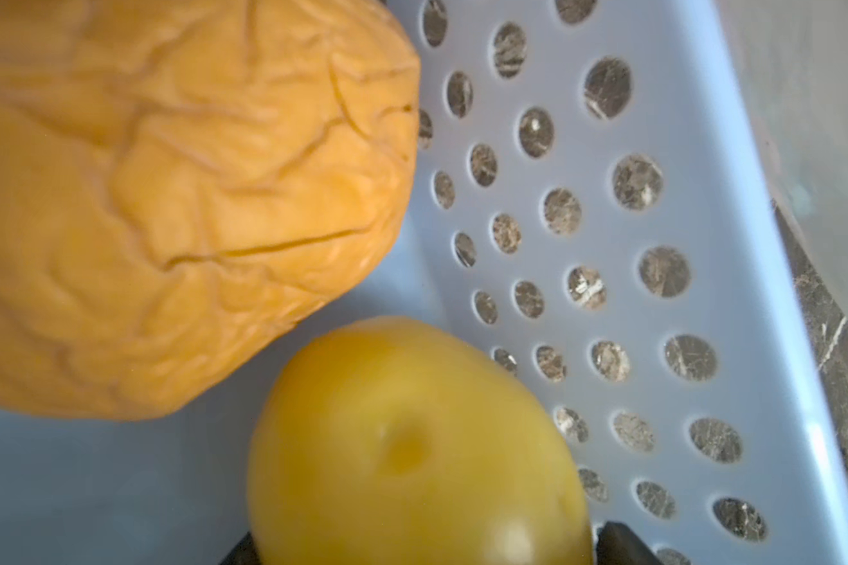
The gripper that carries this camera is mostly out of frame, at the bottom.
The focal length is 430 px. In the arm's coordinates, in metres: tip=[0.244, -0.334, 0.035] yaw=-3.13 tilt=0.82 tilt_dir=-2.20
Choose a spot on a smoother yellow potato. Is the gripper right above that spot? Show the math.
Smoother yellow potato: at (418, 511)
Going straight down, the gripper lands at: (437, 547)
Offset right in the image ~ -0.020 m
Offset up in the image ~ 0.015 m
Image right, in the arm's axes = (cos(yaw), sin(yaw)) = (cos(-3.13), sin(-3.13)) = (-1.000, -0.012)
Image up, in the arm's axes = (-sin(yaw), cos(yaw)) = (0.012, -1.000)
Move = offset right * image right + offset up * image up = -0.020 * (-1.000, -0.012) + 0.015 * (0.012, -1.000) = (0.020, -0.015) m
Goal = tip + move = (0.244, -0.334) + (0.020, -0.015) = (0.264, -0.349) m
Distance to move = sqrt(0.020**2 + (-0.015)**2) = 0.025 m
Lined up (within 0.02 m)? 0.025 >= 0.02, so no
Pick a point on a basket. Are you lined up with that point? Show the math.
Basket: at (20, 538)
Going straight down, the gripper lands at: (437, 547)
Offset right in the image ~ -0.074 m
Offset up in the image ~ 0.008 m
Image right, in the arm's axes = (cos(yaw), sin(yaw)) = (cos(-3.13), sin(-3.13)) = (-1.000, -0.012)
Image up, in the arm's axes = (-sin(yaw), cos(yaw)) = (0.012, -1.000)
Move = offset right * image right + offset up * image up = -0.074 * (-1.000, -0.012) + 0.008 * (0.012, -1.000) = (0.074, -0.007) m
Goal = tip + move = (0.244, -0.334) + (0.074, -0.007) = (0.318, -0.341) m
Distance to move = sqrt(0.074**2 + (-0.007)**2) = 0.074 m
Lined up (within 0.02 m)? 0.074 >= 0.02, so no
